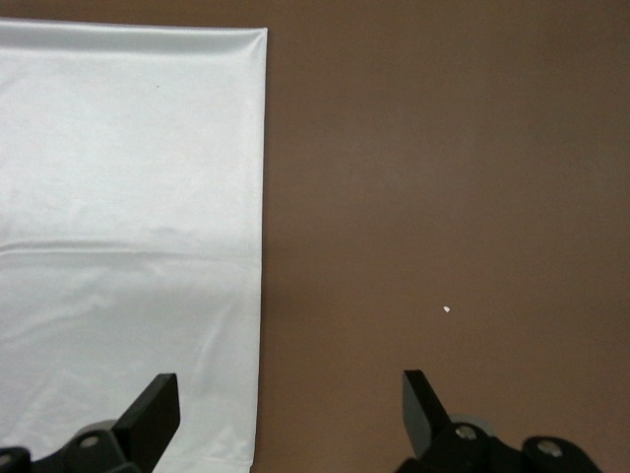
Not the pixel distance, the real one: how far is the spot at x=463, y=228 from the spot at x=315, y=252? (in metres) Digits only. 0.231
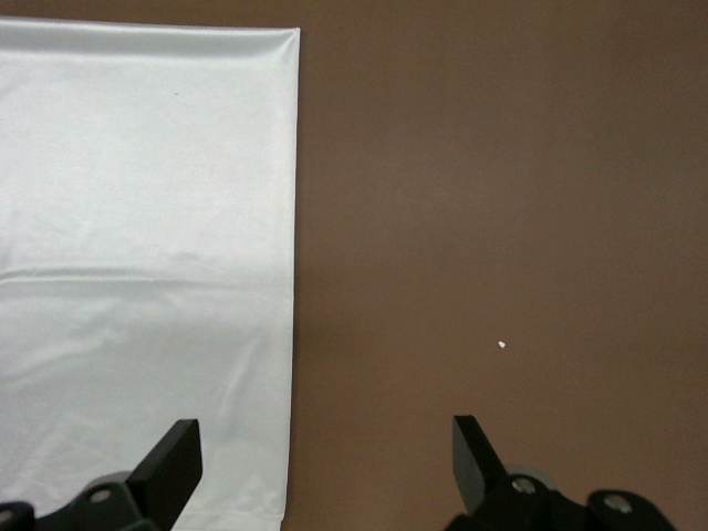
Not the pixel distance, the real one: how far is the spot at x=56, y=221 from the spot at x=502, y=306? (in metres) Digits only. 0.617
